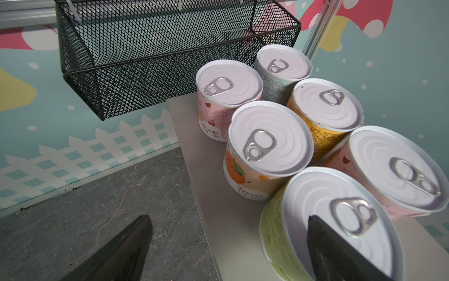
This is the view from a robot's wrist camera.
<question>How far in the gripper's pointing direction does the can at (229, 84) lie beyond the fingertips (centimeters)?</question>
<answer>11.7 centimetres</answer>
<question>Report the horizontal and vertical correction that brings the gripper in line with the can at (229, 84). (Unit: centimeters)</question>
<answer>0.5 centimetres to the right and 5.7 centimetres up</answer>
